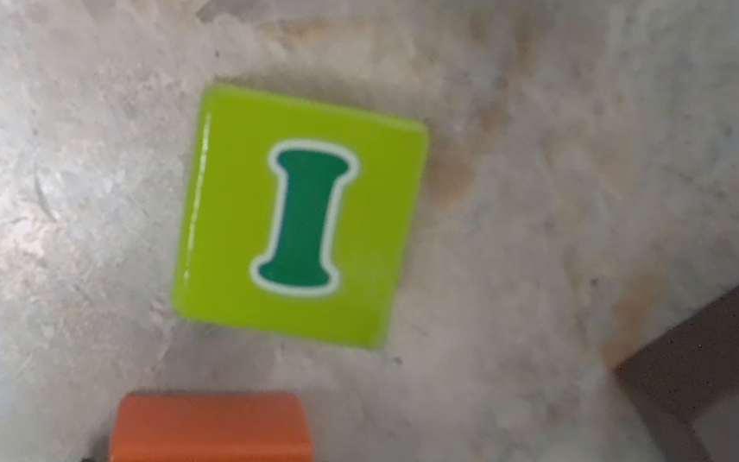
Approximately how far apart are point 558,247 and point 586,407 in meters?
0.028

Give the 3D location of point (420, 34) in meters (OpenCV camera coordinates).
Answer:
(0.007, -0.029, 0.094)

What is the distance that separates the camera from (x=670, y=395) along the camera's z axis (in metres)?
0.109

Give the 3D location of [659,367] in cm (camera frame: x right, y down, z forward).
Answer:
(4.4, 1.9, 11.4)

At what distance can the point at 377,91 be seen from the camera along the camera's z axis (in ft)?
0.310

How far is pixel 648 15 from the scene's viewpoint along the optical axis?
10.4 cm

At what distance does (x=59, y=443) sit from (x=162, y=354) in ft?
0.078

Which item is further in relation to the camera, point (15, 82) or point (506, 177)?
point (506, 177)

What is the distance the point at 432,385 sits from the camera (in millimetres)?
111

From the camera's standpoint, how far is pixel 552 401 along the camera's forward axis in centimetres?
11.7

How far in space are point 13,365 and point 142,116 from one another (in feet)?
0.149

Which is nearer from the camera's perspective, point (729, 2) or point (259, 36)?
point (259, 36)

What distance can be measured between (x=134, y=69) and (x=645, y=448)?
0.354 feet

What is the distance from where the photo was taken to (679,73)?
0.108 metres

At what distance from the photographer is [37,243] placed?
3.35 inches

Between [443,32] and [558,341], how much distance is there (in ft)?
0.175

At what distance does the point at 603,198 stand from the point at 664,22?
0.027 meters

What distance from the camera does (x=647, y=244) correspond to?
0.374ft

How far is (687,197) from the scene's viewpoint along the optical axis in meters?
0.114

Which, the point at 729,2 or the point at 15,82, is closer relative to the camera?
the point at 15,82

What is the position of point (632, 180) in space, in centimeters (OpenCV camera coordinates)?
(4.1, -0.9, 11.0)
